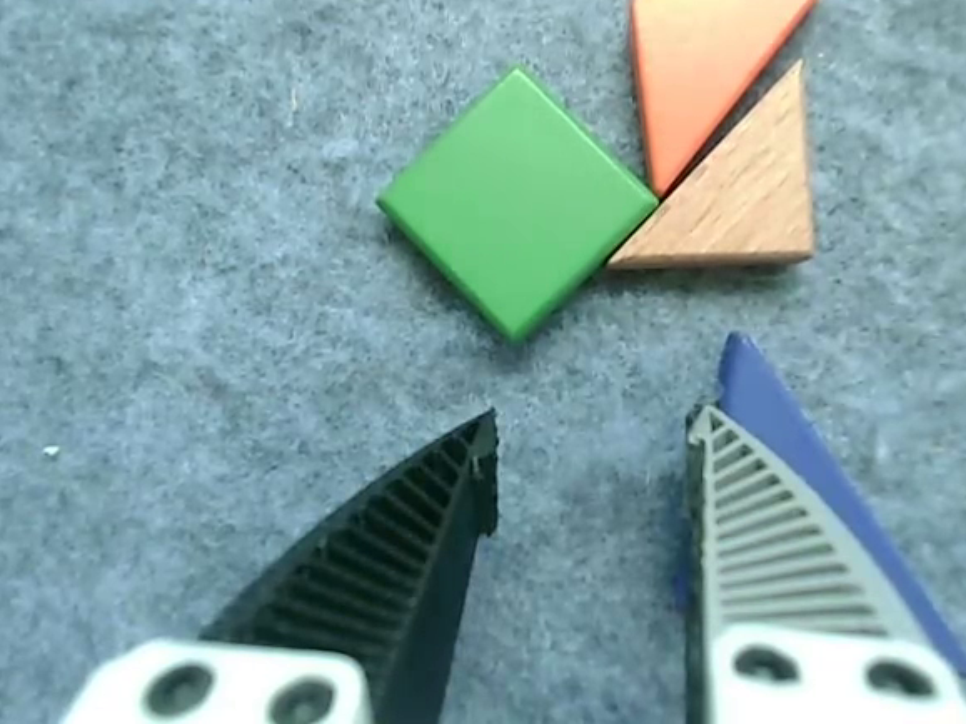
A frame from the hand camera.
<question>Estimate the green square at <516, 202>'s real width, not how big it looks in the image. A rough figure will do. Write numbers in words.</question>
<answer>three centimetres</answer>
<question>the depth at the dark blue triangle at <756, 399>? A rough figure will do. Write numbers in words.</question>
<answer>twelve centimetres</answer>
